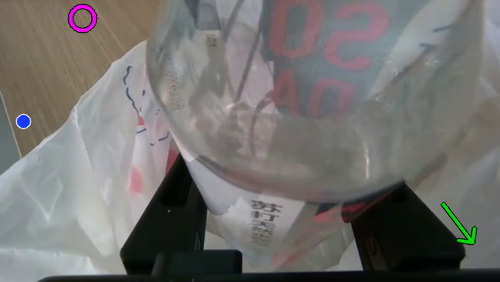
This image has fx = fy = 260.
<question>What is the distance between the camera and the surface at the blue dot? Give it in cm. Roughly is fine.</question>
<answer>Looks like 21 cm.</answer>
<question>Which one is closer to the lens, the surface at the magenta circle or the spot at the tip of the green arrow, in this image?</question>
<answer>The spot at the tip of the green arrow is closest.</answer>
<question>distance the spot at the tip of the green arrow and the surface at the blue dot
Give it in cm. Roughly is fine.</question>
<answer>The distance is about 36 cm.</answer>
